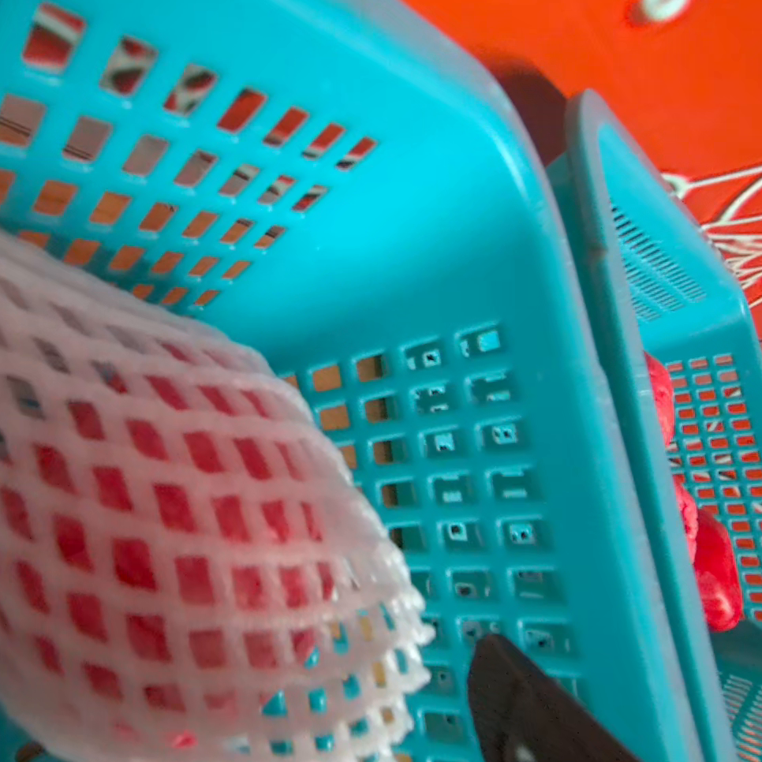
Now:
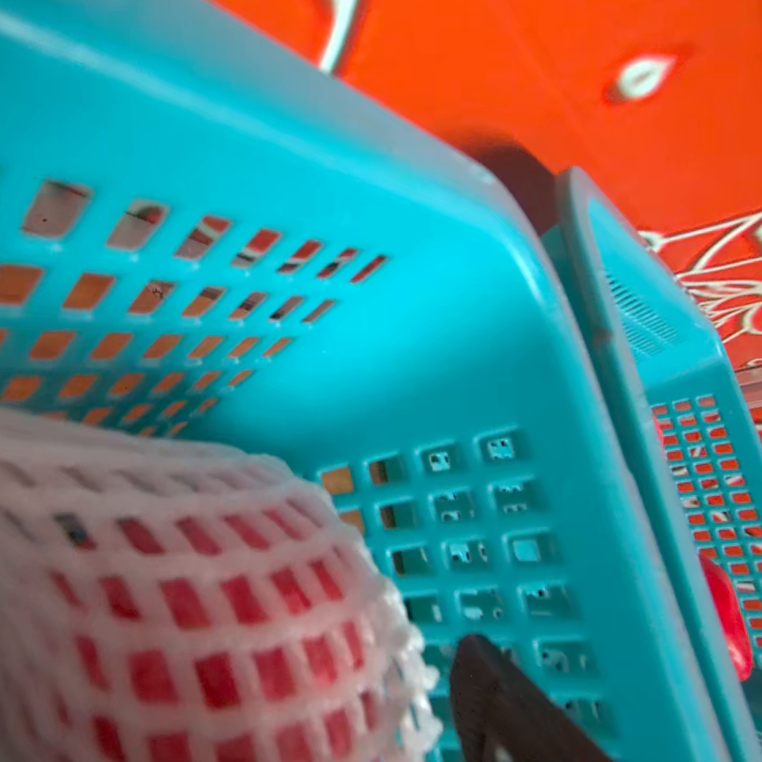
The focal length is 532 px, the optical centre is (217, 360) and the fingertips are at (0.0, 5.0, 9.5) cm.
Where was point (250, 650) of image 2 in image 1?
[207, 496]
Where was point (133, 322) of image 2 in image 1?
[129, 182]
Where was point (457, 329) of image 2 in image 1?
[446, 227]
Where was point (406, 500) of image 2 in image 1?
[389, 394]
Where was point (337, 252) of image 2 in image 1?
[324, 127]
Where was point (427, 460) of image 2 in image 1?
[413, 361]
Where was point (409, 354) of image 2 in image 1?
[399, 251]
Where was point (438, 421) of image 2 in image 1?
[425, 320]
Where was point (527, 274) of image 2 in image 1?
[512, 168]
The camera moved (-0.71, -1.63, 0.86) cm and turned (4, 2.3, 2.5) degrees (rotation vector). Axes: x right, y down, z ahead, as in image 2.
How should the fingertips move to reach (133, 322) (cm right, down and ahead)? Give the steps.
In image 1: (129, 182)
Lens distortion: small, but non-square pixels can throw off triangulation
Estimated depth: about 8.9 cm
Right of the camera = (x - centre x) * depth / focal length = (133 - 217) * 8.9 / 532 = -1.4 cm
Down from the camera = (y - centre y) * depth / focal length = (322 - 360) * 8.9 / 532 = -0.6 cm
From the fingertips = (right, down, depth) - fingertips = (-1.4, -0.6, 8.9) - (0.0, 5.0, 9.5) = (-1.4, -5.6, -0.6) cm
Between the fingers? no
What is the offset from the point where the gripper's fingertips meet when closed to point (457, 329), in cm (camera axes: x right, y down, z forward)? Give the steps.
In image 1: (446, 227)
Lens distortion: small, but non-square pixels can throw off triangulation
Estimated depth: about 12.3 cm
Right of the camera = (x - centre x) * depth / focal length = (457 - 217) * 12.3 / 532 = 5.5 cm
Down from the camera = (y - centre y) * depth / focal length = (329 - 360) * 12.3 / 532 = -0.7 cm
From the fingertips = (right, down, depth) - fingertips = (5.5, -0.7, 12.3) - (0.0, 5.0, 9.5) = (5.5, -5.7, 2.8) cm
Between the fingers? no
